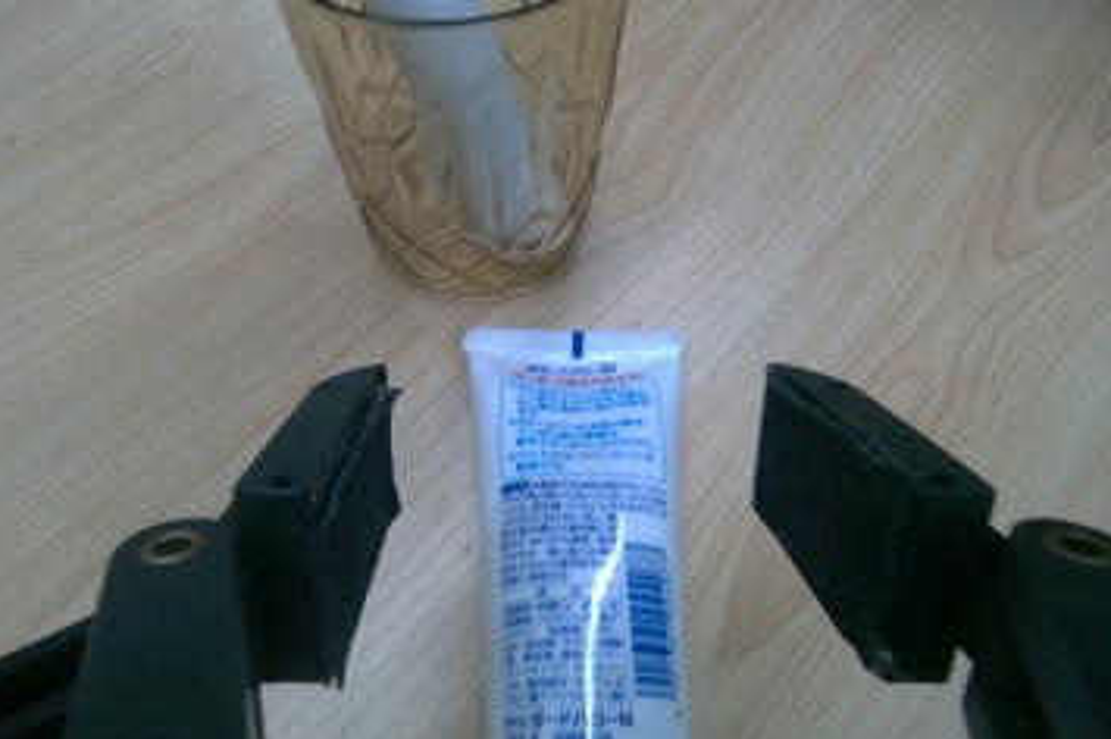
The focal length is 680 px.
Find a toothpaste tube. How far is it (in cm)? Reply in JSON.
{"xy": [574, 389], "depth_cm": 18.5}
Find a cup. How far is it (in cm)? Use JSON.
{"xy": [464, 86], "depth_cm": 14.1}
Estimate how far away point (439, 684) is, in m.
0.166
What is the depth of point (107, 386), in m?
0.200
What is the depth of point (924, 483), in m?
0.068
